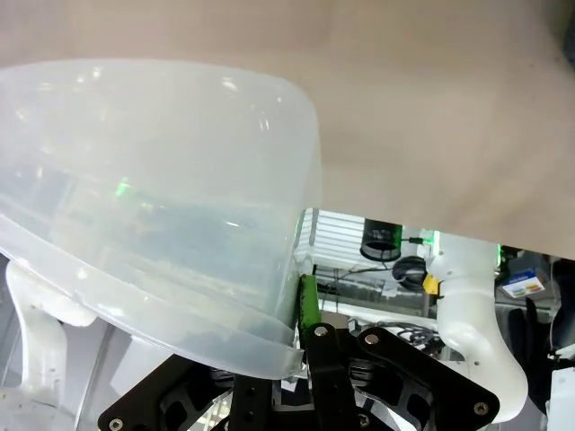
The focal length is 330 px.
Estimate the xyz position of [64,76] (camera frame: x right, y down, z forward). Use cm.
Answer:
(-25.9, -16.5, 28.1)

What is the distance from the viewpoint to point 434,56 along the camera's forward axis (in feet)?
0.74

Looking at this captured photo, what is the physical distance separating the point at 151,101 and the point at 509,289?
6.040 ft

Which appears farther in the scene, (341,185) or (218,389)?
(341,185)

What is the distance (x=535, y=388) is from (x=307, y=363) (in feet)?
8.23

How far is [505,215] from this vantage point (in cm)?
35.9

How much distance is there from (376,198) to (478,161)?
137 mm

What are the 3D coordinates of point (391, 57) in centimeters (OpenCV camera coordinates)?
(8.2, -13.6, 23.7)

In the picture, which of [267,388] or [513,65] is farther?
[513,65]

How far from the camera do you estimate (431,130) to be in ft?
0.95

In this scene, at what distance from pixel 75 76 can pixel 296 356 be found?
0.36 metres

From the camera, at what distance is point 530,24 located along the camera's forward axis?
0.17 meters

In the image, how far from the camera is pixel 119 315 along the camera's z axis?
0.319 feet

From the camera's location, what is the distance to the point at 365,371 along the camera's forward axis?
3.95 inches

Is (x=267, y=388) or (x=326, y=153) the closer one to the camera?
(x=267, y=388)

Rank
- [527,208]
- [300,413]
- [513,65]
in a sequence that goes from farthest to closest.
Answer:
[527,208] > [513,65] > [300,413]

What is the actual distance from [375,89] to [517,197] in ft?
0.72

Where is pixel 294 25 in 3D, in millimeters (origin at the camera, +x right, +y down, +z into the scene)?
(2, -161, 235)

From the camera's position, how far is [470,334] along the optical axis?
0.46 meters

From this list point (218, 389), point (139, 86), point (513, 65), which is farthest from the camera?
point (139, 86)

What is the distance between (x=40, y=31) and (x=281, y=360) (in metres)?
0.44

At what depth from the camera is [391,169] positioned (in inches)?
13.70

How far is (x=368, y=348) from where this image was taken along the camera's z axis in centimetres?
9.9
